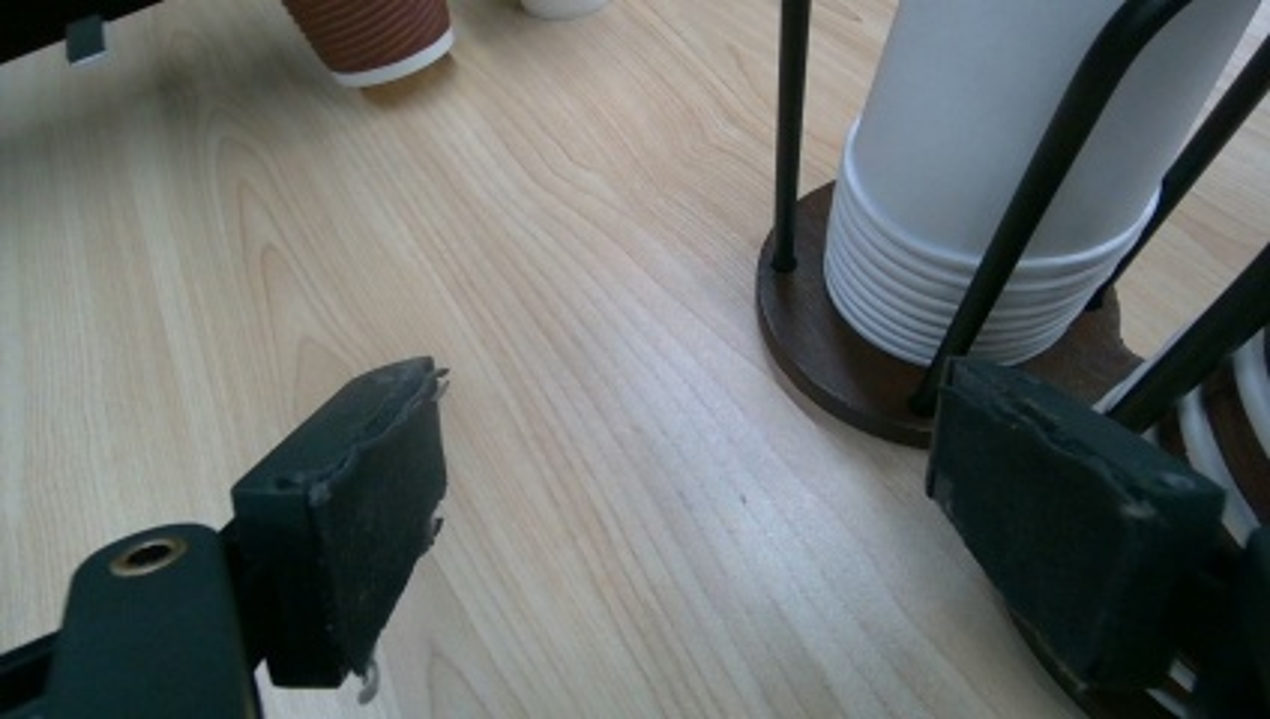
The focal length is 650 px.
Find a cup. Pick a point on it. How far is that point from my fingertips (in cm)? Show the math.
Where the fingertips would meet: at (684, 409), depth ≈ 11.2 cm
Cup: at (375, 37), depth ≈ 27.9 cm
Ahead = object depth - fingertip depth = 27.9 - 11.2 = 16.7 cm
Right of the fingertips ≈ -12.0 cm
Down from the fingertips ≈ -14.8 cm
Total distance = sqrt(ahead^2 + right^2 + down^2) = sqrt(16.7^2 + (-12.0)^2 + (-14.8)^2) = 25.3 cm
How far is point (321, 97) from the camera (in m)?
0.322
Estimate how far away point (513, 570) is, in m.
0.184
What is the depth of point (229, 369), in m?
0.236
